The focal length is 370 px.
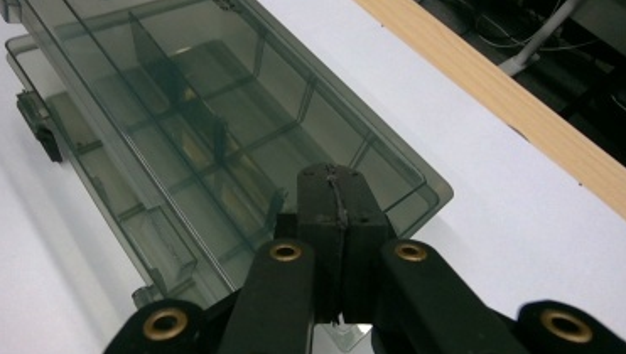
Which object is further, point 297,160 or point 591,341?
point 297,160

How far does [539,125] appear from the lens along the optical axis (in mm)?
342

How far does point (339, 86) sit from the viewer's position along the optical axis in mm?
209

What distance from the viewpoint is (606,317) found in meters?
0.22

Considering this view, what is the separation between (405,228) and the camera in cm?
17.5

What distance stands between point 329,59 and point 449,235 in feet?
0.52

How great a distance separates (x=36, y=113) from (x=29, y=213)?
0.05 metres

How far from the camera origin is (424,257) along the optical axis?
71 mm

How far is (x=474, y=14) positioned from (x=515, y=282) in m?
1.66

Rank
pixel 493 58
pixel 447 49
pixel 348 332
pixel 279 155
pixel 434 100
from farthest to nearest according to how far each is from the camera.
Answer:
pixel 493 58
pixel 447 49
pixel 434 100
pixel 279 155
pixel 348 332

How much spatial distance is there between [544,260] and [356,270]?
20.5 centimetres

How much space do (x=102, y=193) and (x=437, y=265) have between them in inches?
5.28

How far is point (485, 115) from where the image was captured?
29.2cm

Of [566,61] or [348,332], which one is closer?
[348,332]

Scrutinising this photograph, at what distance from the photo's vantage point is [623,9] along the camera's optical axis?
1.19 meters

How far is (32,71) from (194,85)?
0.292 ft

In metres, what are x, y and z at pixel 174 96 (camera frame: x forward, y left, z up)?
(0.228, 0.088, 0.051)

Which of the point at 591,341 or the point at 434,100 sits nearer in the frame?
the point at 591,341

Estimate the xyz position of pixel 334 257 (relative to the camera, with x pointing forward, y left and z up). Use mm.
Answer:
(81, -5, -17)

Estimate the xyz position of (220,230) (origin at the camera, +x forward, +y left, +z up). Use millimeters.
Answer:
(192, 49, -28)

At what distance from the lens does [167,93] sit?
22.8 centimetres

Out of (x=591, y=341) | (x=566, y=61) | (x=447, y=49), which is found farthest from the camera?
(x=566, y=61)

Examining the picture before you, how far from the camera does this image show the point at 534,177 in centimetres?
26.7
